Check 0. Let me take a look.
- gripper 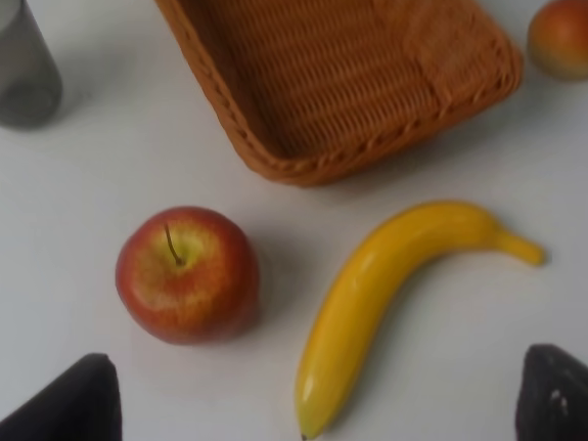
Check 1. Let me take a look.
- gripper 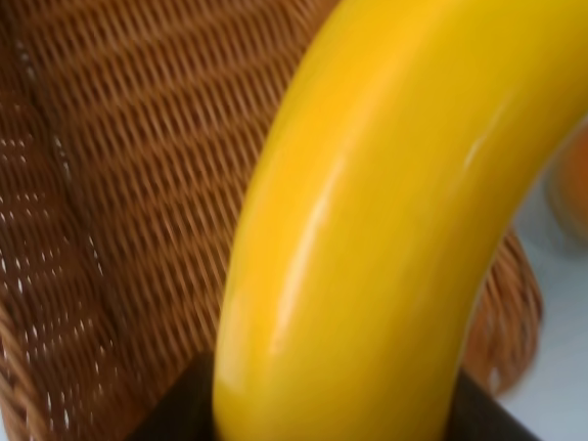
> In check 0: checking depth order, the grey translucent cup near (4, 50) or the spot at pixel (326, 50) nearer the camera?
The grey translucent cup near (4, 50).
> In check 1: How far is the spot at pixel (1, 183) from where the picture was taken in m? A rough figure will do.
~0.26 metres.
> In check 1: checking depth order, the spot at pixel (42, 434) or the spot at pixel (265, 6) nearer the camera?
The spot at pixel (42, 434).
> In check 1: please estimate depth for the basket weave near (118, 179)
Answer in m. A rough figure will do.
~0.30 metres.
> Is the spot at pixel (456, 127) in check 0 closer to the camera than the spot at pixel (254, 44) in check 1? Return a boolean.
False
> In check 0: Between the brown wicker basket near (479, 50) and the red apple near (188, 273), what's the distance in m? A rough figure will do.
~0.27 metres.
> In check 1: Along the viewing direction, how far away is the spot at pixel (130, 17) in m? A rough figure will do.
~0.31 metres.
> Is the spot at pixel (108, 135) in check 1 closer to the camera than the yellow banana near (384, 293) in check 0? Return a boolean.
True
